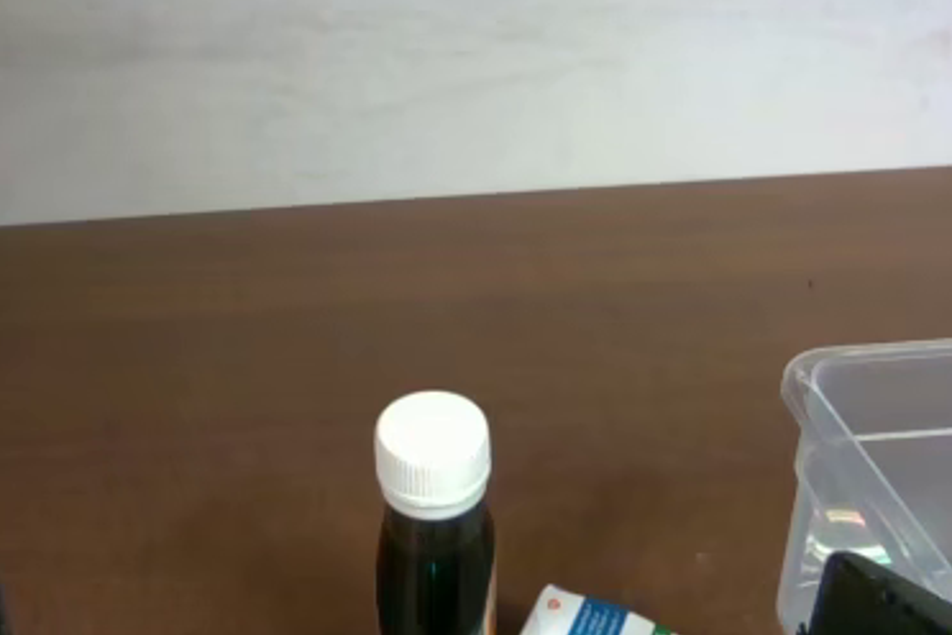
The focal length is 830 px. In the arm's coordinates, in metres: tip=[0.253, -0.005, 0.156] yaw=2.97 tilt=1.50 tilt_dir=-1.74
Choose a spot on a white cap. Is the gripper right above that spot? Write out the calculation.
White cap: pixel (433, 426)
Spot straight below the gripper: below the image
Offset right in the image ≈ 0.002 m
Offset up in the image ≈ 0.105 m
Image right, in the arm's axes = (cos(yaw), sin(yaw)) = (cos(2.97), sin(2.97)) = (-0.985, 0.171)
Image up, in the arm's axes = (-sin(yaw), cos(yaw)) = (-0.171, -0.985)
Move = offset right * image right + offset up * image up = 0.002 * (-0.985, 0.171) + 0.105 * (-0.171, -0.985) = (-0.020, -0.103) m
Goal = tip + move = (0.253, -0.005) + (-0.020, -0.103) = (0.233, -0.108) m
Length of the move = sqrt((-0.020)^2 + (-0.103)^2) = 0.105 m
Lined up (within 0.02 m)? 0.105 >= 0.02, so no
